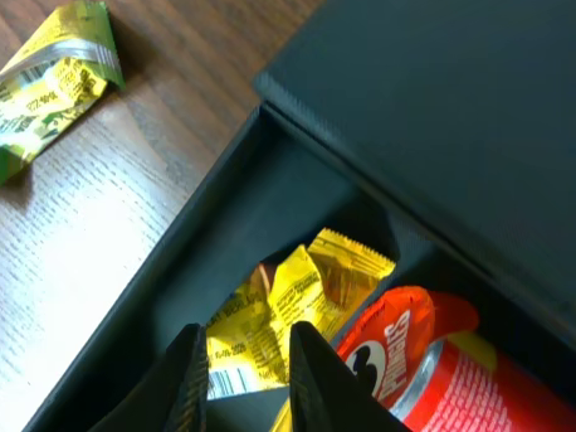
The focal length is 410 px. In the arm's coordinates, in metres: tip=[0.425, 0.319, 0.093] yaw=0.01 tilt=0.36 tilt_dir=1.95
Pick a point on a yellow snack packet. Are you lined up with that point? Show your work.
Yellow snack packet: pixel (328, 275)
Spot straight below the gripper: (271, 262)
Error right in the image ~ 0.024 m
Error up in the image ~ 0.001 m
Image right, in the arm's axes = (cos(yaw), sin(yaw)) = (cos(0.01), sin(0.01)) = (1.000, 0.010)
Image up, in the arm's axes = (-sin(yaw), cos(yaw)) = (-0.010, 1.000)
Move = error right * image right + error up * image up = 0.024 * (1.000, 0.010) + 0.001 * (-0.010, 1.000) = (0.024, 0.001) m
New position = tip + move = (0.425, 0.319) + (0.024, 0.001) = (0.449, 0.320) m
Distance to move = sqrt(0.024**2 + 0.001**2) = 0.024 m
Lined up (within 0.02 m)? 0.024 >= 0.02, so no
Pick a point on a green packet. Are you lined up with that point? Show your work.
Green packet: pixel (35, 97)
Spot straight below the gripper: (271, 262)
Error right in the image ~ -0.096 m
Error up in the image ~ 0.071 m
Image right, in the arm's axes = (cos(yaw), sin(yaw)) = (cos(0.01), sin(0.01)) = (1.000, 0.010)
Image up, in the arm's axes = (-sin(yaw), cos(yaw)) = (-0.010, 1.000)
Move = error right * image right + error up * image up = -0.096 * (1.000, 0.010) + 0.071 * (-0.010, 1.000) = (-0.097, 0.070) m
New position = tip + move = (0.425, 0.319) + (-0.097, 0.070) = (0.328, 0.389) m
Distance to move = sqrt((-0.097)**2 + 0.070**2) = 0.120 m
Lined up (within 0.02 m)? 0.120 >= 0.02, so no
